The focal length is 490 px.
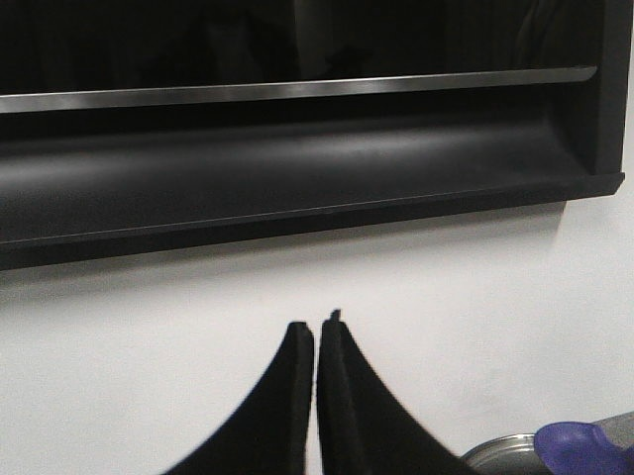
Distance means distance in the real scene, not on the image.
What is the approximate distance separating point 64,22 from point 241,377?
1.162 ft

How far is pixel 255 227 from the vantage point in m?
0.42

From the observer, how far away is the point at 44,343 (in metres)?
0.45

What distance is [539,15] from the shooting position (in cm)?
48.7

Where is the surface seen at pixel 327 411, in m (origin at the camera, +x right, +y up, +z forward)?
(0.002, -0.034, 0.086)

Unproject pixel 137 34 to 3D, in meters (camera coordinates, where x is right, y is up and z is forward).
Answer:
(-0.141, 0.144, 0.385)

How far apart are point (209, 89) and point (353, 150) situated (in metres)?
0.15

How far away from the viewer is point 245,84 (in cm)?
40.3

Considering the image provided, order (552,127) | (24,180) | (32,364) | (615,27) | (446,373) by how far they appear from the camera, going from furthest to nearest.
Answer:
(446,373) → (552,127) → (615,27) → (32,364) → (24,180)

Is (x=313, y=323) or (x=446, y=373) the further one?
(x=446, y=373)

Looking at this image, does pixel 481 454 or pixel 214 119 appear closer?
pixel 481 454

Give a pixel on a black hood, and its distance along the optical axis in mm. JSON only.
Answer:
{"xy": [296, 168], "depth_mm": 447}

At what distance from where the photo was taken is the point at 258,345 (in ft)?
1.64

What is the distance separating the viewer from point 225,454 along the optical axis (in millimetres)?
63

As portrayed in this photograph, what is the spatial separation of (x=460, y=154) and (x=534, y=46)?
13.0 centimetres

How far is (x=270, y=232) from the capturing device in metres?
0.42

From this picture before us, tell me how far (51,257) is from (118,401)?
0.561ft

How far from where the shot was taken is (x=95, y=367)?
1.508 feet
